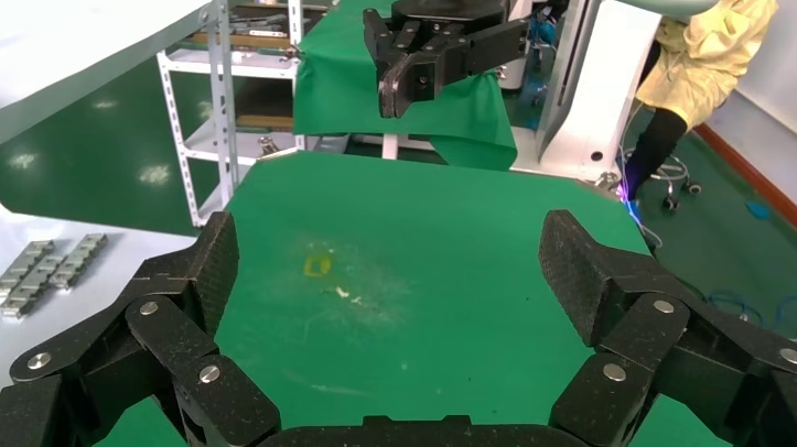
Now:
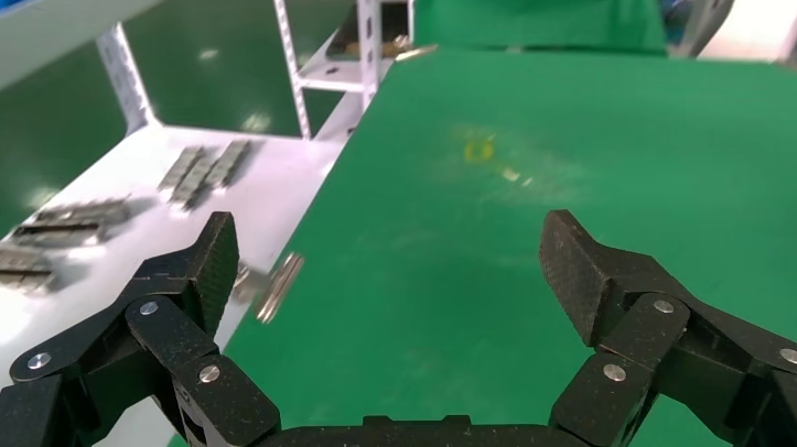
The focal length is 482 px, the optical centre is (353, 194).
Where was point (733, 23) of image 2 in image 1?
[571, 122]
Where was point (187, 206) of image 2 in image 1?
[23, 311]
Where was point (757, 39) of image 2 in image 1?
[591, 136]
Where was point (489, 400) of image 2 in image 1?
out of view
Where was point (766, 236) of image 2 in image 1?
[545, 353]
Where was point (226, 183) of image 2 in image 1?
[72, 284]
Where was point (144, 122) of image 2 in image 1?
out of view
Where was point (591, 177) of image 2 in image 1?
[413, 294]
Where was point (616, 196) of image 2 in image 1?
[432, 314]
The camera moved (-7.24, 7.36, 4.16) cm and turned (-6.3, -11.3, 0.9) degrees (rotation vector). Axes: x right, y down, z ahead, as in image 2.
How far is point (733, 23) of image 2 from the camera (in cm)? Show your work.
Same point in image 1: (571, 122)
Lens distortion: small
Without the rotation = (571, 122) rotated by (6.3, 11.3, -0.9) degrees = (704, 49)
Shift in x = 704 - 733 = -29 px
Pixels from centre = 704 - 353 = 351 px
Depth = (focal length · move right - pixels from centre · move ahead) / shift = (482 · (-7.24) - 351 · 4.16) / (-29) = (-3489.68 - 1460.16) / (-29) = -4949.84 / (-29) = 170.7 cm
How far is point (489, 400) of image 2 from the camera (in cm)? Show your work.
Same point in image 1: out of view, so can't triangulate
Depth ≈ 33.6 cm
